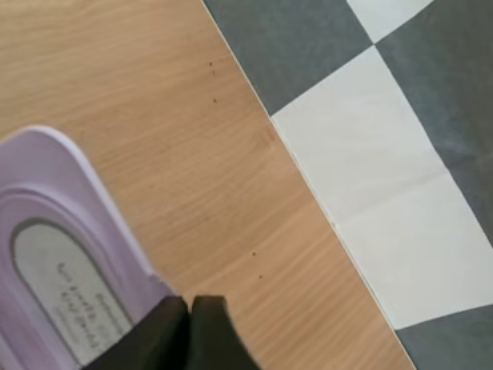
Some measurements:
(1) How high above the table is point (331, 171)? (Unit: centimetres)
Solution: Its height is 1.8 cm.
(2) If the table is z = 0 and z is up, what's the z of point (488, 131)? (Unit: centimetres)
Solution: Its height is 11.3 cm.
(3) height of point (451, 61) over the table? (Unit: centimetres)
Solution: Its height is 11.3 cm.
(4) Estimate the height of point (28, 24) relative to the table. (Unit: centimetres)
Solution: Its height is 0.0 cm.
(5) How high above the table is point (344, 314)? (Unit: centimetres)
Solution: It's 0.0 cm up.
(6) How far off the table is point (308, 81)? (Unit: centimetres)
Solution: Its height is 3.5 cm.
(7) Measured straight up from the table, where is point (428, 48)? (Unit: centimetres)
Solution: It's 10.5 cm up.
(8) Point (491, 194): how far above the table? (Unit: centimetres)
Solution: It's 9.8 cm up.
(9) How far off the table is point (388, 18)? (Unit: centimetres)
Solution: It's 9.4 cm up.
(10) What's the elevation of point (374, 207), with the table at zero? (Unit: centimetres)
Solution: Its height is 3.1 cm.
